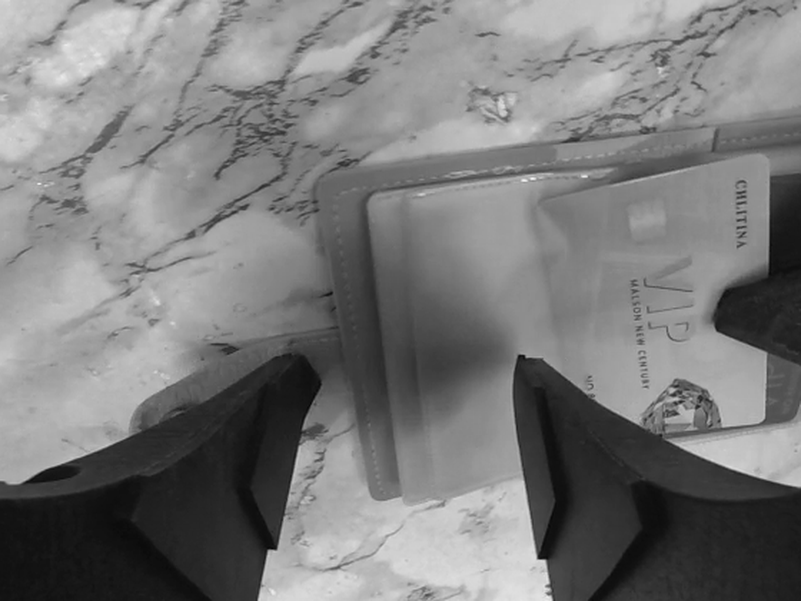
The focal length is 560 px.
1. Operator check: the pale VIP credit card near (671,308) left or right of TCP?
right
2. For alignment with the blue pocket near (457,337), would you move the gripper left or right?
right
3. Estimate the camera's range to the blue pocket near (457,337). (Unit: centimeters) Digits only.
15
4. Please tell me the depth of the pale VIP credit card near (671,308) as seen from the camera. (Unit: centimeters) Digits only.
15
